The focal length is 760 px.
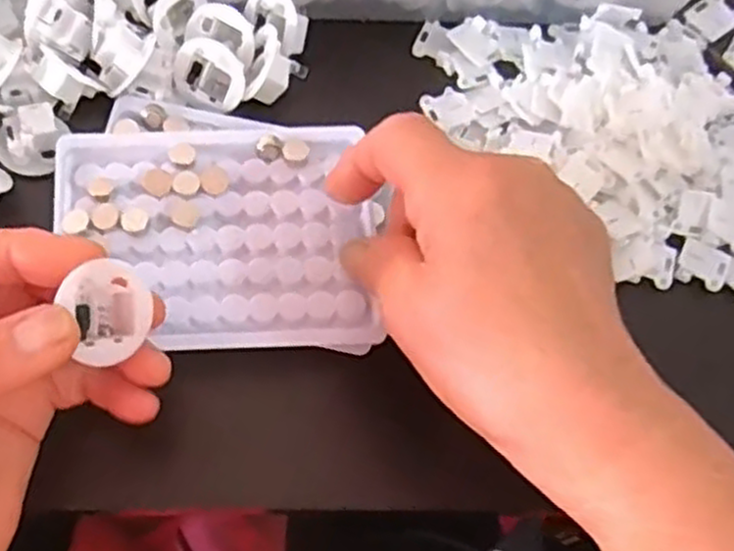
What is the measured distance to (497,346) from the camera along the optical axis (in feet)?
0.759

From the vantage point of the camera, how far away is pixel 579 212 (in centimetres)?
25.5

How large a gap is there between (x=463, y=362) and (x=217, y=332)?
0.101 metres

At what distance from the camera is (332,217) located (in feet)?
1.054

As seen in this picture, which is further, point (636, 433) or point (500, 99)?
point (500, 99)

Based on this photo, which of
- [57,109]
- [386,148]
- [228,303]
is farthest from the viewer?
[57,109]

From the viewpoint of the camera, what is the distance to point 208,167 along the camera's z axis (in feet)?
1.042

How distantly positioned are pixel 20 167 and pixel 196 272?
0.096 meters

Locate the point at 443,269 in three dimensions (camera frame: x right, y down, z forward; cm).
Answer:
(2.2, -0.1, 23.6)

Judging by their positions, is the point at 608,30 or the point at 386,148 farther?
the point at 608,30

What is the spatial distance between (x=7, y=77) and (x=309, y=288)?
16.0cm

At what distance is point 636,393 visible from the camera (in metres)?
0.231

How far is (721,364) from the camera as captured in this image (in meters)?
0.343

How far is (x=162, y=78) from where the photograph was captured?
33.6 centimetres

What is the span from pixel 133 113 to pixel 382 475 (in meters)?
0.188

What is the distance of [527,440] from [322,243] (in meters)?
0.121

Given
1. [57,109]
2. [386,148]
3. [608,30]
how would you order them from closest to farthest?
1. [386,148]
2. [57,109]
3. [608,30]

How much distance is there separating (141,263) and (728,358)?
24.7 cm

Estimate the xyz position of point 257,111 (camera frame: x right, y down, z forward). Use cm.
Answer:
(-5.2, -7.4, 35.6)

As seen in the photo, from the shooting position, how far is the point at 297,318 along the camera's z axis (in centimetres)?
30.0

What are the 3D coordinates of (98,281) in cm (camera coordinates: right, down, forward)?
(-8.2, 0.2, 22.4)

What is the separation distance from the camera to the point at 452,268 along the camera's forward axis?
0.235m

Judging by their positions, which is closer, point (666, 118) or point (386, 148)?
point (386, 148)
